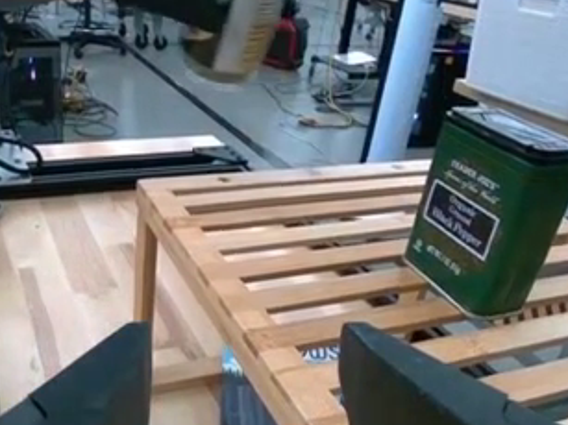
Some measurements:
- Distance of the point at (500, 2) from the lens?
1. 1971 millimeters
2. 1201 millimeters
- 2. 1201 millimeters
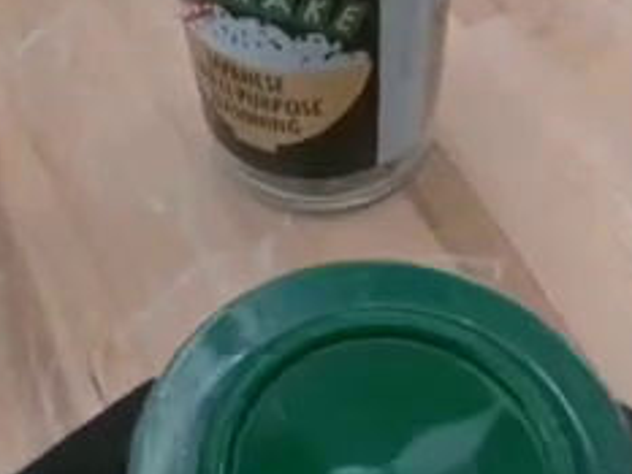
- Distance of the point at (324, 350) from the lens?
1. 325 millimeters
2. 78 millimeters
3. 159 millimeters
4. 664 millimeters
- 2. 78 millimeters
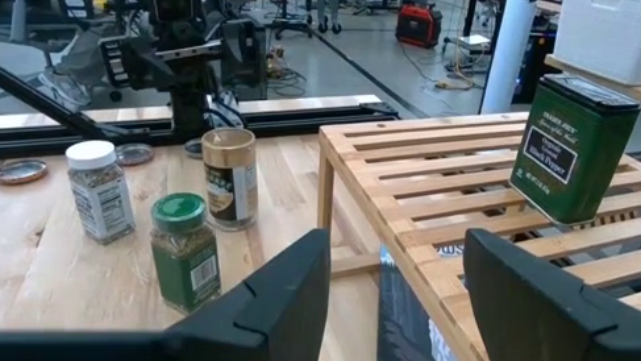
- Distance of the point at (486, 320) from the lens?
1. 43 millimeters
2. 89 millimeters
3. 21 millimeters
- 2. 89 millimeters
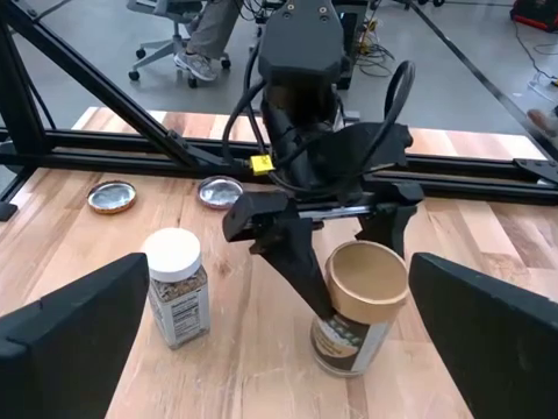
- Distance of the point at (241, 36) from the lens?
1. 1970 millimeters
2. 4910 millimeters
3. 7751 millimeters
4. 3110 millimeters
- 4. 3110 millimeters
